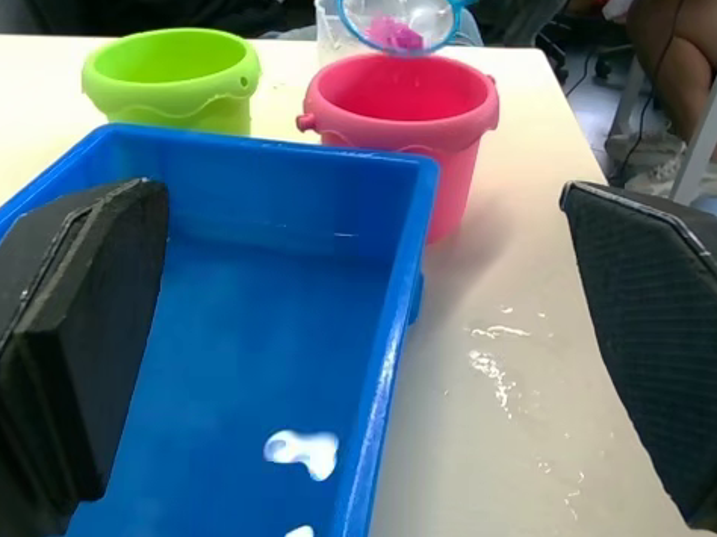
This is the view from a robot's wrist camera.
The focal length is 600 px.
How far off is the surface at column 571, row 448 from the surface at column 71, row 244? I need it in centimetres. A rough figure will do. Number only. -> 25
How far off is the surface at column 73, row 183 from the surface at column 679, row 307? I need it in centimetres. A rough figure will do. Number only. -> 30
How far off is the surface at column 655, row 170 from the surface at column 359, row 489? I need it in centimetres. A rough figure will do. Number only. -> 147
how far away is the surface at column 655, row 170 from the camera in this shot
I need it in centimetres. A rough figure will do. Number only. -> 142
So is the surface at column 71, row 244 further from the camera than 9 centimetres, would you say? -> No
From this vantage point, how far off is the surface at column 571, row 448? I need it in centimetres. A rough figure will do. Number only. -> 26
